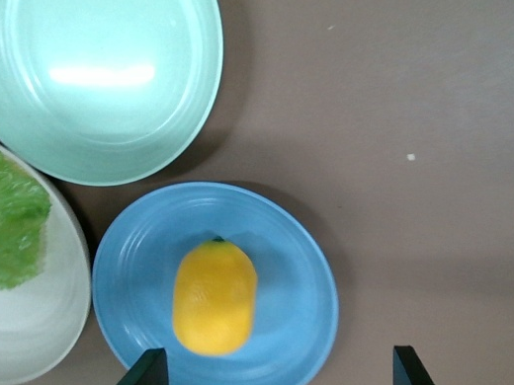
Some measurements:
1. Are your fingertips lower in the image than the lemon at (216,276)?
yes
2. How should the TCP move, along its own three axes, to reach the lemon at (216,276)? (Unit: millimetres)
50mm left, 5mm up, 103mm forward
